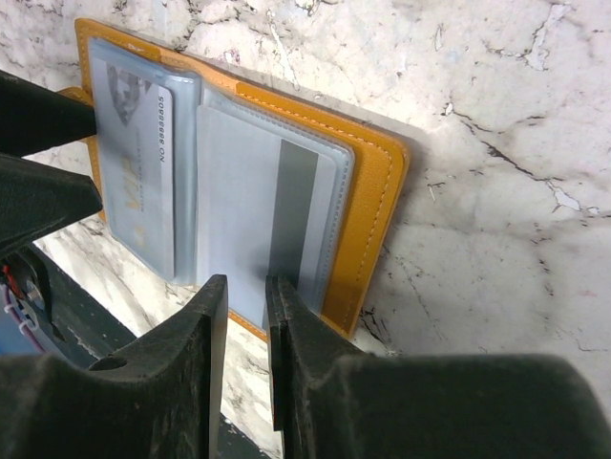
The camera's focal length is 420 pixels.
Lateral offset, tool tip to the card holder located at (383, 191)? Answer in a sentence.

Compared with the fingertips, the card holder located at (383, 191) sits off to the side by 3.8 cm to the right.

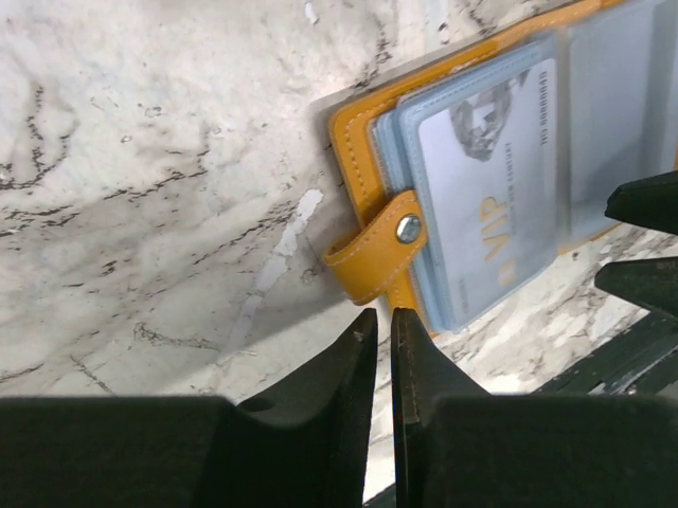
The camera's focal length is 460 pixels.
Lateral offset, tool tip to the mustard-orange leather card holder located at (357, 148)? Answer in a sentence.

Compared with the fingertips, the mustard-orange leather card holder located at (357, 148) sits off to the side by 0.6 cm to the left.

